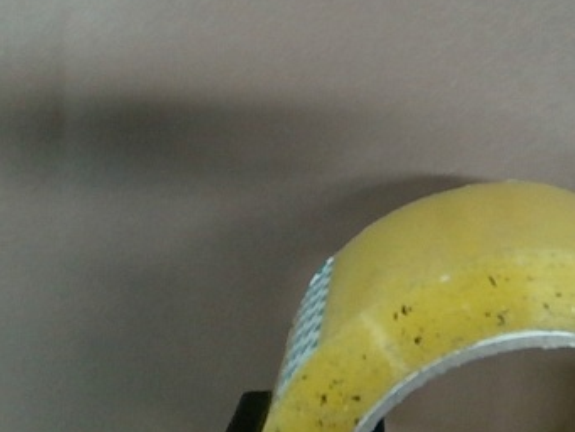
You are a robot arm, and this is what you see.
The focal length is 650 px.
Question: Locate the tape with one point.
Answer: column 550, row 338

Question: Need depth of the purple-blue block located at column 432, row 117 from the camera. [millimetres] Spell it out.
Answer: Purple-blue block not found.

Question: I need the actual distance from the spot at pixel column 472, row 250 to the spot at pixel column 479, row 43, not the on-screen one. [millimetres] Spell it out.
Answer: Seventy-eight millimetres.

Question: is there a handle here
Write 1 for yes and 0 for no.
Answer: 0

